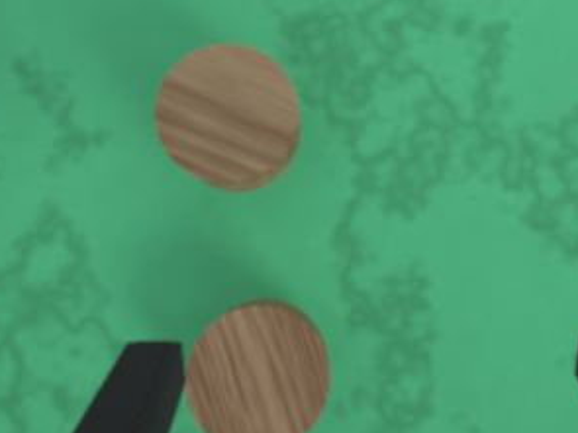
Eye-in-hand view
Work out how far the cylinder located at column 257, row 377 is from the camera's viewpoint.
From the lens, the cylinder located at column 257, row 377 is about 167mm away.

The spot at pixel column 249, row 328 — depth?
In camera coordinates, the spot at pixel column 249, row 328 has a depth of 168mm.

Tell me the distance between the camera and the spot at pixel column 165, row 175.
Along the camera's viewing axis, the spot at pixel column 165, row 175 is 193mm out.

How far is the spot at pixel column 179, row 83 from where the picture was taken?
Along the camera's viewing axis, the spot at pixel column 179, row 83 is 165mm out.

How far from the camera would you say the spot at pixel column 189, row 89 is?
The estimated depth of the spot at pixel column 189, row 89 from the camera is 165mm.

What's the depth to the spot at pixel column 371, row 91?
The spot at pixel column 371, row 91 has a depth from the camera of 191mm.

